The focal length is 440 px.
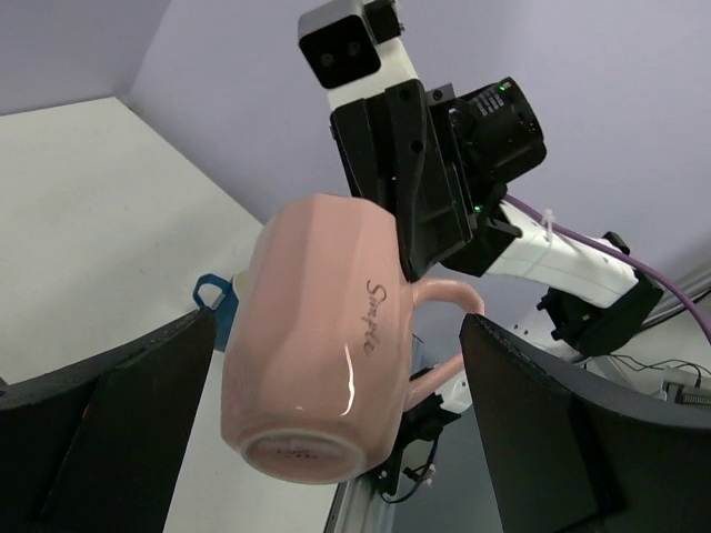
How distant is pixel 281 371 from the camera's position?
0.147m

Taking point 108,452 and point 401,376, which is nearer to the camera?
point 108,452

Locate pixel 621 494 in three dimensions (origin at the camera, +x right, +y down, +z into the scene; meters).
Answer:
(0.038, 0.032, 0.062)

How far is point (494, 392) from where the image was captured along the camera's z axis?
4.55 inches

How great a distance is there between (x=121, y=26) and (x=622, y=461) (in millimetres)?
869

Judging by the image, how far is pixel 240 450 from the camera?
15.3cm

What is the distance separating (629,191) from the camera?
2.394ft

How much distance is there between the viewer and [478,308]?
21.7cm

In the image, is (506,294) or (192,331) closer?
(192,331)

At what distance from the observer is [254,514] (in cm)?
50.5

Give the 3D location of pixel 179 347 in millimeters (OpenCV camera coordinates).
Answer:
(-49, 22, 121)

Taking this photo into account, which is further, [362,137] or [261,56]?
[261,56]

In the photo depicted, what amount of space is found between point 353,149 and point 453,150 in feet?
0.214

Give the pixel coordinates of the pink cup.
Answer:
(317, 344)

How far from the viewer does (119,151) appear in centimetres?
72.9

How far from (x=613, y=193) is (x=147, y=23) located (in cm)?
85.8

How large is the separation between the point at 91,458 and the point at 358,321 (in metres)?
0.095

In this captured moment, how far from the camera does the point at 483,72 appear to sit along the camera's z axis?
0.697 m
